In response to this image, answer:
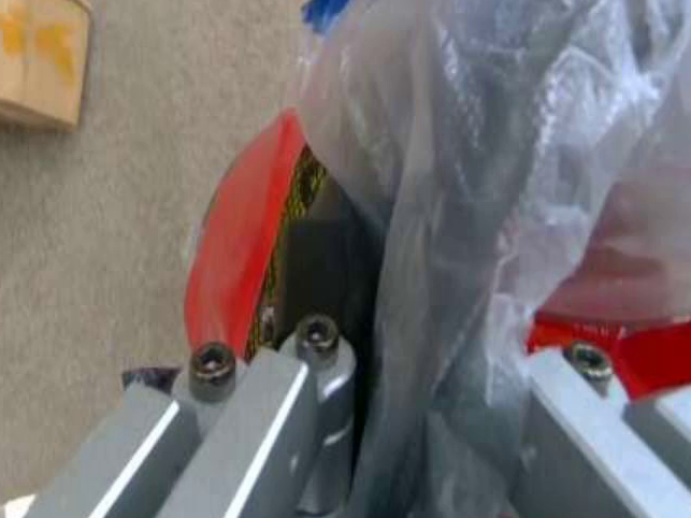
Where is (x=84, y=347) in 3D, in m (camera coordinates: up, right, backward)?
(-0.050, -0.197, -0.387)

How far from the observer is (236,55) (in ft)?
1.453

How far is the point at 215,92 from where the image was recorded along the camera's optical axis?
43.5 cm

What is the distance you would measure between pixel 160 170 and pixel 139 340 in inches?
4.04

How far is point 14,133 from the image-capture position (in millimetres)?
378

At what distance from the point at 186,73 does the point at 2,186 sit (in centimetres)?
15.5

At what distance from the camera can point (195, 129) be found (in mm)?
427

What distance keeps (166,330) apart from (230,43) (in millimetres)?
190

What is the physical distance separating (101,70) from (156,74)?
1.68 inches

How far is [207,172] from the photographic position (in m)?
0.429

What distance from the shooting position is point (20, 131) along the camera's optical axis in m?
0.380

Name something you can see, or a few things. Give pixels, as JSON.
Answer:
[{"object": "crinkled clear liner", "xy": [529, 146]}]

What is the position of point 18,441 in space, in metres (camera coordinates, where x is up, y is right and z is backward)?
(-0.098, -0.235, -0.367)

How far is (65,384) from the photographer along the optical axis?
0.381 m

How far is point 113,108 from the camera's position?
15.94 inches
